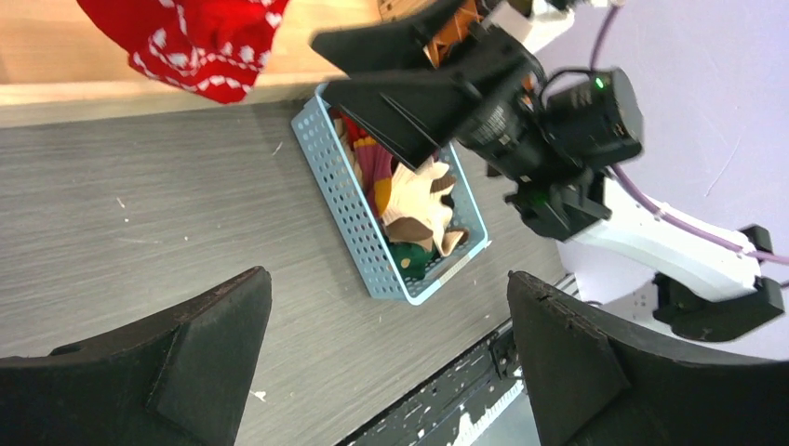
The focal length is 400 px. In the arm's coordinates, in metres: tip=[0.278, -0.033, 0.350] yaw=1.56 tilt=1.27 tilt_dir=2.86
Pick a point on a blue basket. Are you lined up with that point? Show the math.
Blue basket: at (387, 285)
Going straight down, the gripper lands at: (168, 317)
Offset right in the picture: about 0.238 m
Offset up in the picture: about 0.051 m
Picture right, in the arm's axes = (cos(yaw), sin(yaw)) = (cos(1.56), sin(1.56)) = (0.011, 1.000)
Picture up, in the arm's axes = (-sin(yaw), cos(yaw)) = (-1.000, 0.011)
Move = offset right * picture right + offset up * picture up = 0.238 * (0.011, 1.000) + 0.051 * (-1.000, 0.011) = (-0.048, 0.239) m
New position = tip + move = (0.278, -0.033) + (-0.048, 0.239) = (0.230, 0.206) m
Distance to move = sqrt((-0.048)^2 + 0.239^2) = 0.244 m
Lined up (within 0.02 m)? 0.244 >= 0.02, so no
